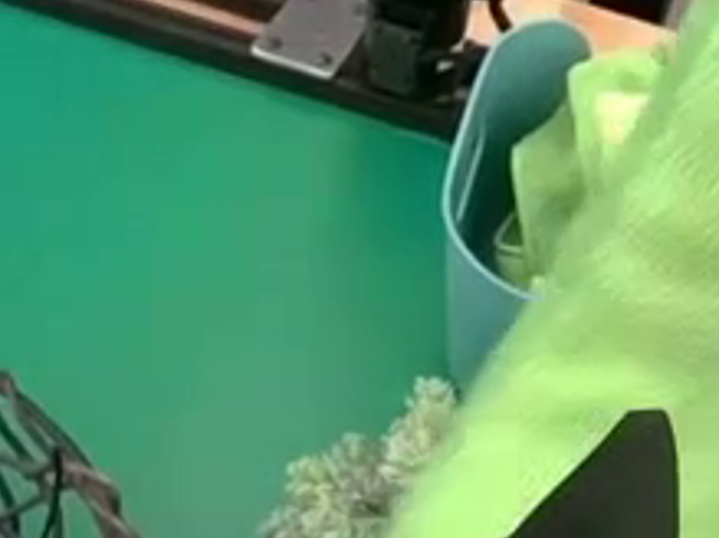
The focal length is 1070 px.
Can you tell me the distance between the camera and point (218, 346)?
0.513 meters

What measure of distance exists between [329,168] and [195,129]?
76 millimetres

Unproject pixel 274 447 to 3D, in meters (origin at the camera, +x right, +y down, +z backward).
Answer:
(-0.035, 0.078, -0.480)

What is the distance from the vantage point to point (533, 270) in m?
0.465

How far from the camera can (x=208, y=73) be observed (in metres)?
0.640

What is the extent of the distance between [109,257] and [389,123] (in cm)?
17.5

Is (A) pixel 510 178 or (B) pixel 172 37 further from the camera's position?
(B) pixel 172 37

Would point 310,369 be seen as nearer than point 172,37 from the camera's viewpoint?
Yes

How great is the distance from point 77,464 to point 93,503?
0.047 ft

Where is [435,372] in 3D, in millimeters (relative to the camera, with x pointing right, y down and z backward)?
(37, 49, -511)

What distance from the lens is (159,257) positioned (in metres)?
0.547

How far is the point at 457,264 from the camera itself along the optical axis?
0.412m

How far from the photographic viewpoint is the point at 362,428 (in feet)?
1.601

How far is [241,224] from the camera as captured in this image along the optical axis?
56.4 centimetres

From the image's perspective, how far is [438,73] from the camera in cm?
60.9

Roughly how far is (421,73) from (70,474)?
0.336m

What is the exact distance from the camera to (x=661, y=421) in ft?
0.317

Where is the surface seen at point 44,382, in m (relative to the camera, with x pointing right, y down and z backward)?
(-0.132, 0.049, -0.497)

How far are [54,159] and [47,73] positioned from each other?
0.220 feet
